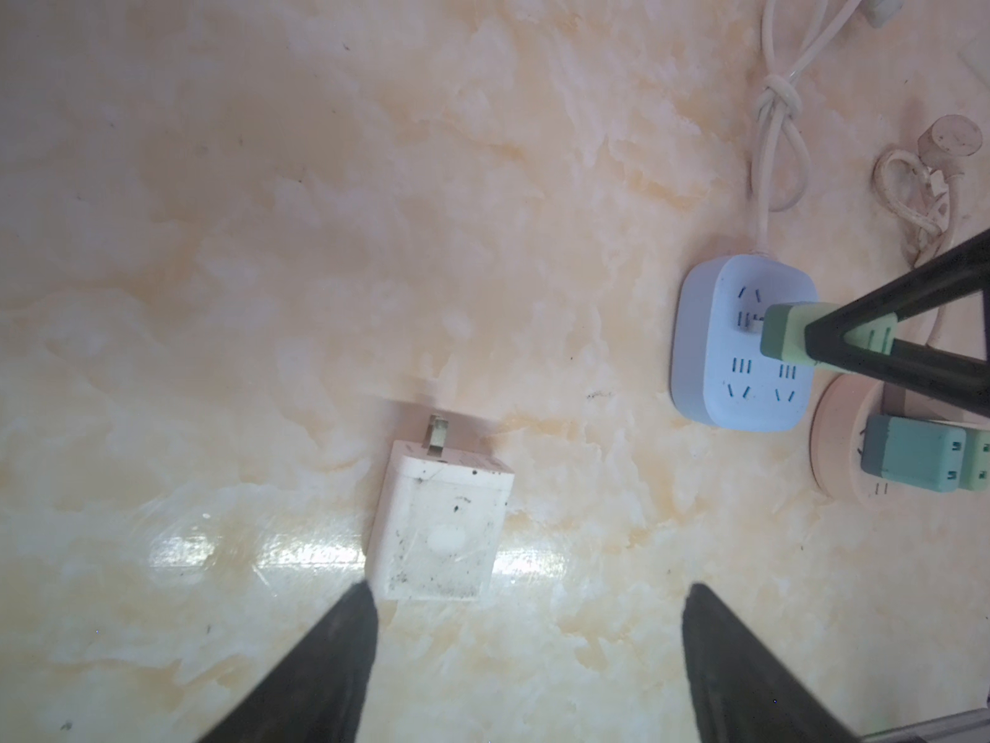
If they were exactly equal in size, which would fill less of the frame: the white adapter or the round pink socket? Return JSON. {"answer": "the round pink socket"}
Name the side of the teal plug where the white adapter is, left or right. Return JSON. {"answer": "left"}
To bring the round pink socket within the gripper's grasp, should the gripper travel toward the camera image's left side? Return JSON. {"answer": "no"}
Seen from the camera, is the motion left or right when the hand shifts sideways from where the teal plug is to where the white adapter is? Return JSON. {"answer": "left"}
